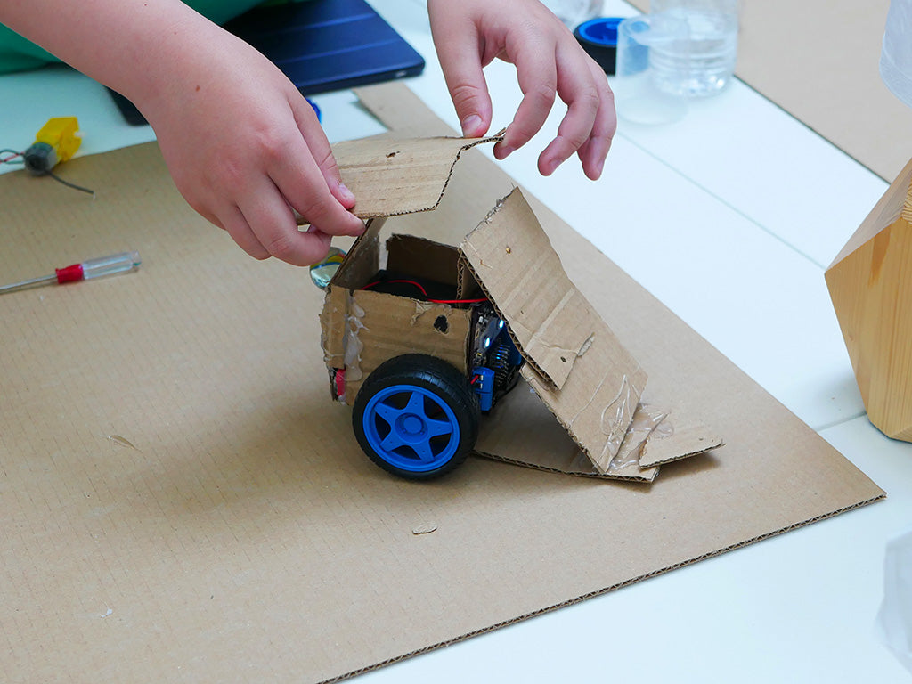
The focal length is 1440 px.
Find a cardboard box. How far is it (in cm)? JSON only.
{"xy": [473, 329], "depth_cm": 70.0}
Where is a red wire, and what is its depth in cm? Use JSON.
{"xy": [425, 292], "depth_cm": 74.4}
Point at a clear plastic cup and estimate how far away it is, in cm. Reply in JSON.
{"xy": [643, 71], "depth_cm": 109.1}
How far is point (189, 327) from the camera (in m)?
0.830
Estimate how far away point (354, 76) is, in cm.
106.6
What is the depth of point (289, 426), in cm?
76.2
